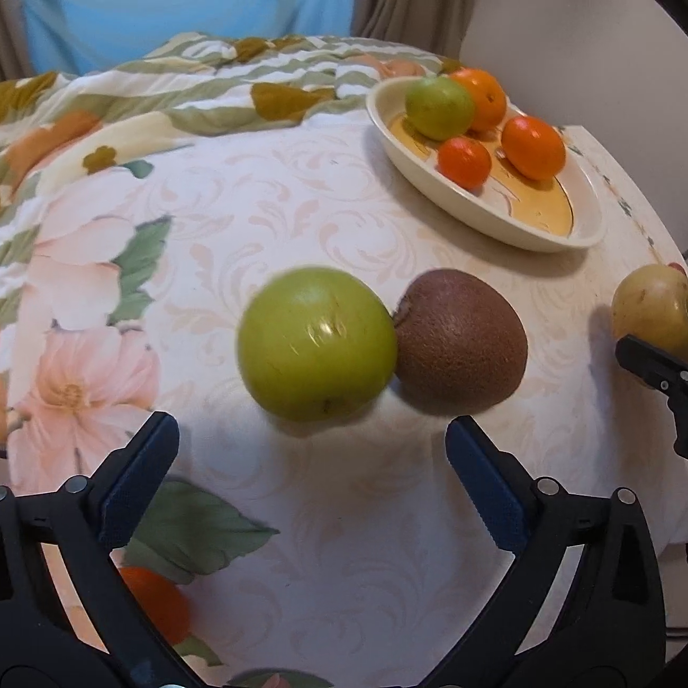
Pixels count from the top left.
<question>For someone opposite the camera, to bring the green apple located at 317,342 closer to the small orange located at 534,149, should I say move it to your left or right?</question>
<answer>Left.</answer>
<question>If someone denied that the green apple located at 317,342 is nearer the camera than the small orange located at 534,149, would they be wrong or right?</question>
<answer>Wrong.</answer>
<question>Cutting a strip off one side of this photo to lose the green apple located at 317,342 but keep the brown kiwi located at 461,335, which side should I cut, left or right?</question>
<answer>Left.</answer>
